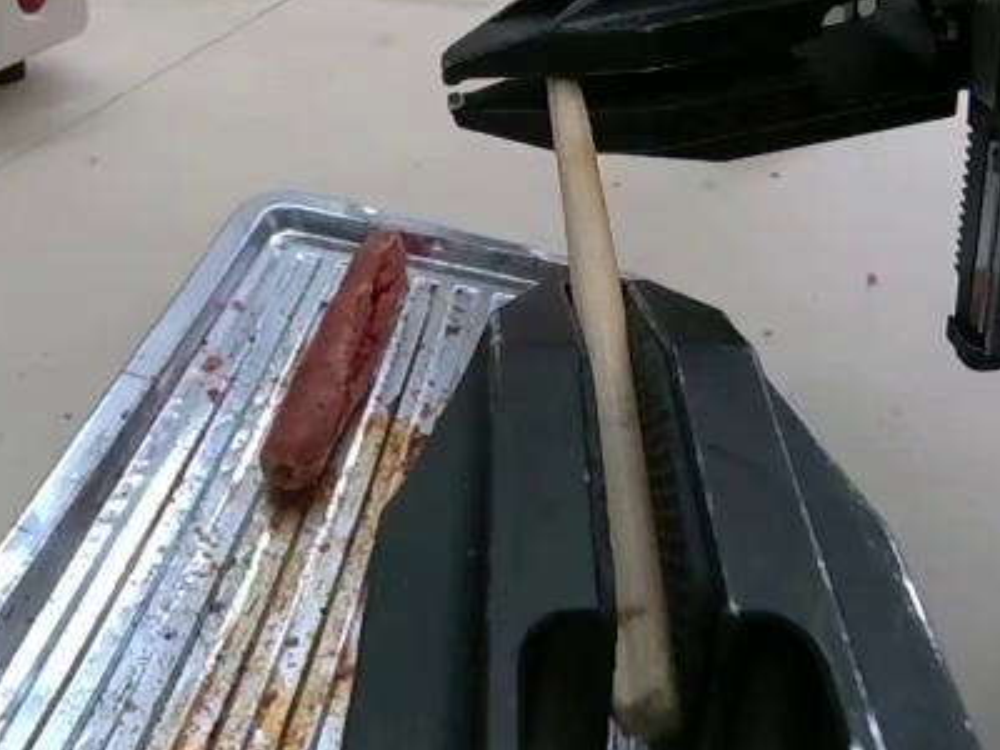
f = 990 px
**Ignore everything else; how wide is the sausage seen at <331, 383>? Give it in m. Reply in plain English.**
The true width of the sausage seen at <331, 383> is 0.018 m.

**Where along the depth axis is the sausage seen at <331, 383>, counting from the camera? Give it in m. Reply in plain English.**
In this image, the depth of the sausage seen at <331, 383> is roughly 0.249 m.

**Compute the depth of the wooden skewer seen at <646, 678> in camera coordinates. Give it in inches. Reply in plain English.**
Seen from the camera, the wooden skewer seen at <646, 678> lies at a depth of 2.5 in.

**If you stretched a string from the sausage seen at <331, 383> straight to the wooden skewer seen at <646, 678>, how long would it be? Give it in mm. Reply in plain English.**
Measured point to point, the sausage seen at <331, 383> and the wooden skewer seen at <646, 678> are 194 mm apart.

